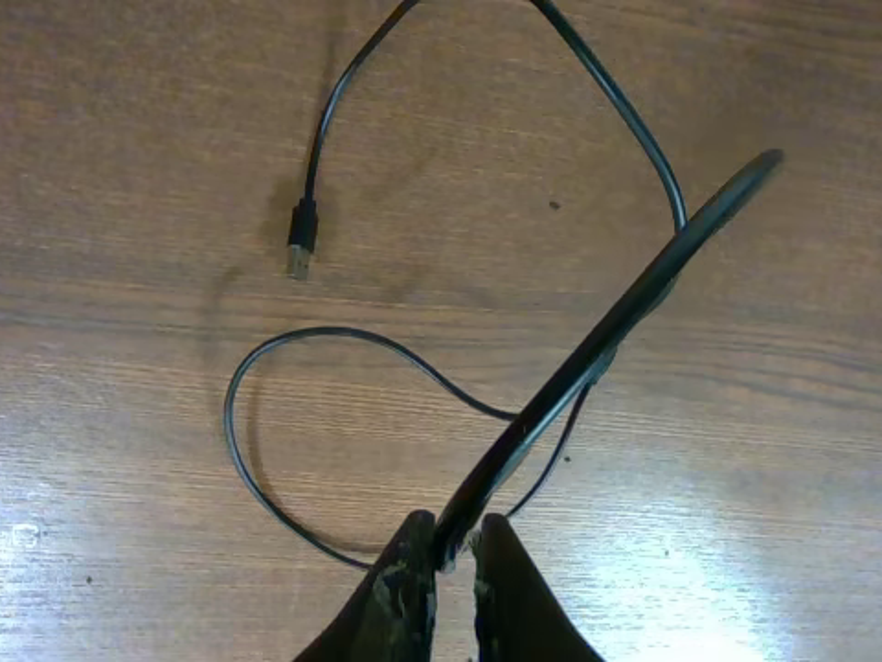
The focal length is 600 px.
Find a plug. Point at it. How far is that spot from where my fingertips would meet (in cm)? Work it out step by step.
Where the fingertips would meet: at (464, 543), depth ~ 9.5 cm
Plug: at (304, 228), depth ~ 25.8 cm
Ahead = object depth - fingertip depth = 25.8 - 9.5 = 16.3 cm
Right of the fingertips ~ -7.1 cm
Down from the fingertips ~ -7.8 cm
Distance = sqrt(ahead**2 + right**2 + down**2) = sqrt(16.3**2 + (-7.1)**2 + (-7.8)**2) = 19.4 cm
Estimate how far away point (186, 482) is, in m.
0.274
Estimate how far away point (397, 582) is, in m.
0.069
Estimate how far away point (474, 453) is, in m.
0.292
